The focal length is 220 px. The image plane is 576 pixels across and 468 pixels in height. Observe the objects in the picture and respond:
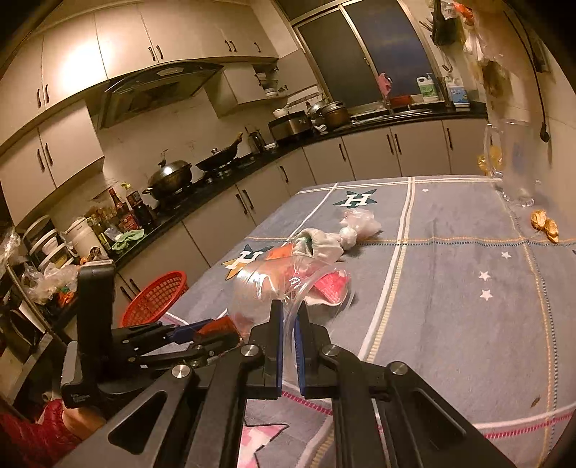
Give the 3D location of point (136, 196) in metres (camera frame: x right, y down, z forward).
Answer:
(-0.779, -0.275, 0.954)

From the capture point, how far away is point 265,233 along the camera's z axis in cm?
49.0

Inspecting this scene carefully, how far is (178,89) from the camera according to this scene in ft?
3.716

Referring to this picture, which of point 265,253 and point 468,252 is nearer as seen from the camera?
point 468,252

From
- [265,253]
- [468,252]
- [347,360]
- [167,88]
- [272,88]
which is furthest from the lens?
[272,88]

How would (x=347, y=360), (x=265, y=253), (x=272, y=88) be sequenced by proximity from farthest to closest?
(x=272, y=88) → (x=265, y=253) → (x=347, y=360)

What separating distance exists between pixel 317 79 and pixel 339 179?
42.16 inches

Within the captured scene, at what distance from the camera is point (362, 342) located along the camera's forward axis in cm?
19.4

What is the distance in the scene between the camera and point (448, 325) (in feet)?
0.527

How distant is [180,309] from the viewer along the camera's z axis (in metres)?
0.355

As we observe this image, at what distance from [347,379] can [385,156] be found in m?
1.568

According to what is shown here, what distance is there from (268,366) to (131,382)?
0.116 m

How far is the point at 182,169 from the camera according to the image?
112.6 centimetres

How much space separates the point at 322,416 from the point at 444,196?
16.49 inches

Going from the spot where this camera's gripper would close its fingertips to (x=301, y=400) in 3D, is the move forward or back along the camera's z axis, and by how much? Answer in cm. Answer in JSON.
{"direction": "forward", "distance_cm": 3.5}

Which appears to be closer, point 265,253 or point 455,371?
point 455,371

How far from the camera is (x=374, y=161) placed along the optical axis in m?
1.378

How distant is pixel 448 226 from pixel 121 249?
1.140 meters

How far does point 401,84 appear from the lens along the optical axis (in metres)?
1.296

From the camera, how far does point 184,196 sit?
1205mm

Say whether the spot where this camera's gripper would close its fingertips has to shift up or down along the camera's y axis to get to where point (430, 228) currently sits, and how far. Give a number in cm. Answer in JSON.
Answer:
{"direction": "up", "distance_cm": 6.7}

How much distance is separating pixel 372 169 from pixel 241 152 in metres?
1.137

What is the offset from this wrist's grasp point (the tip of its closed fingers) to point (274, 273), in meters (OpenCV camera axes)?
(-0.008, -0.019, 0.021)

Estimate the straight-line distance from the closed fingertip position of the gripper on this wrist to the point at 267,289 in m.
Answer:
0.022

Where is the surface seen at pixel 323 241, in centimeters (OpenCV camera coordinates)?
(5.0, -1.0, 28.2)

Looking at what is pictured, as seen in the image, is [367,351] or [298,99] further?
[298,99]

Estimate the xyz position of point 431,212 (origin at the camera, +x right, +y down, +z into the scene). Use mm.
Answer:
(255, -61, 316)
